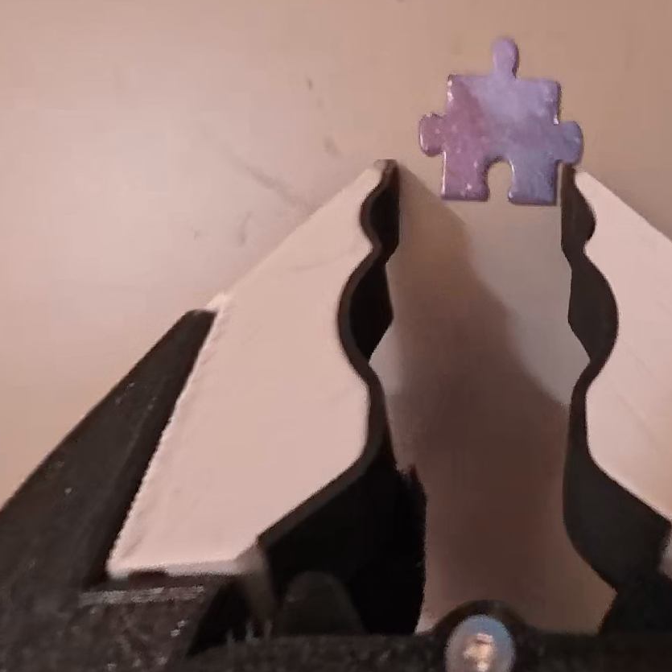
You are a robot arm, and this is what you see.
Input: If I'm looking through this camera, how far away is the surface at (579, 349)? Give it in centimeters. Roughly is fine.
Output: 14 cm
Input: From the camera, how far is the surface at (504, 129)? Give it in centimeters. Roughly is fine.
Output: 14 cm
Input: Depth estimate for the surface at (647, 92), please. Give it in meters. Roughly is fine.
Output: 0.14 m
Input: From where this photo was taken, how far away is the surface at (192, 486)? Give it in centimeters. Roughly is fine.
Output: 8 cm
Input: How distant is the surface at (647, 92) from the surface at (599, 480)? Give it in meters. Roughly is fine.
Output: 0.11 m
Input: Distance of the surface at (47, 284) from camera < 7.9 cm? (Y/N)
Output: N
